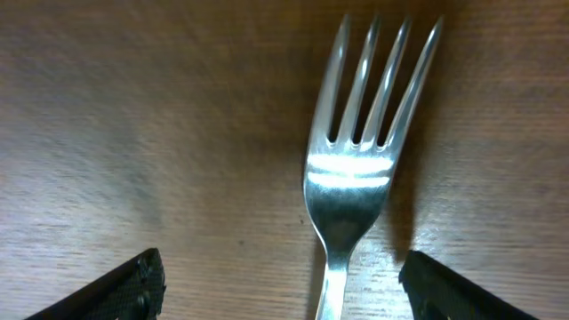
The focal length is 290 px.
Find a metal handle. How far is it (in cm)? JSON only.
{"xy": [331, 303], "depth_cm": 10.5}
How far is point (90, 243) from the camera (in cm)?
11.4
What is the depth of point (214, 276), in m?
0.113
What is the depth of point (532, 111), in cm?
7.6
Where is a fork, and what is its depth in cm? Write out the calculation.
Position in the image: (350, 167)
Edges: (308, 145), (393, 172)
Size in the image = sqrt((393 - 308)^2 + (172 - 145)^2) = 89 px
Physical size: about 2.6 cm
Depth = focal length * physical size / size in the image = 290 * 2.6 / 89 = 8.5 cm
